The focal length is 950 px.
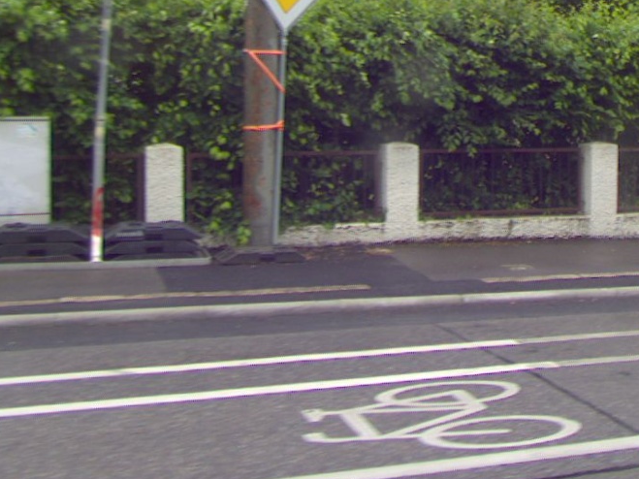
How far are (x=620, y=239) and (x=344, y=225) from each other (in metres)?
3.25

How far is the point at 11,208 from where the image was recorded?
343 inches

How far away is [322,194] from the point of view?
32.5 feet

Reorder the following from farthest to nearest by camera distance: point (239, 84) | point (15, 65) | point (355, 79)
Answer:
point (355, 79)
point (239, 84)
point (15, 65)

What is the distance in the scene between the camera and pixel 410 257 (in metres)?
9.88

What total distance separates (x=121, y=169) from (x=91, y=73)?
1.57m

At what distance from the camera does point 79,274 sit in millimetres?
8388

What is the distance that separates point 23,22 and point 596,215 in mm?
6298

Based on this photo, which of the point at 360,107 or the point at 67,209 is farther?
the point at 360,107

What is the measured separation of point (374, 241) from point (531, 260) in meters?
1.80

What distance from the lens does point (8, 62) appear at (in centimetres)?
890

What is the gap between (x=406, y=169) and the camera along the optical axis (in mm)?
9930

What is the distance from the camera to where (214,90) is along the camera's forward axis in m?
9.51

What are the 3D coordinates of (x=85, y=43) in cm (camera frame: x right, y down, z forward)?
(-217, -177, 906)

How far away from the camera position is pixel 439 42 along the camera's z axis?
9.93 m

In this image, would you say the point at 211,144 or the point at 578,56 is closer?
the point at 211,144

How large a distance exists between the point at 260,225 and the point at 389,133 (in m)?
1.94

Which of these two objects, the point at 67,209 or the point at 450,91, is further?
the point at 450,91

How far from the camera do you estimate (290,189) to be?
35.8 feet

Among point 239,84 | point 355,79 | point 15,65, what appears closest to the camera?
point 15,65

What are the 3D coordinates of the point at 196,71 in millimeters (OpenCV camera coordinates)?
(-1206, -1593, 9459)

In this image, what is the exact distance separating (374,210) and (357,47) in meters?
1.65

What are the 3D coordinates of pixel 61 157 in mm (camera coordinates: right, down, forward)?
(-2415, -763, 9335)
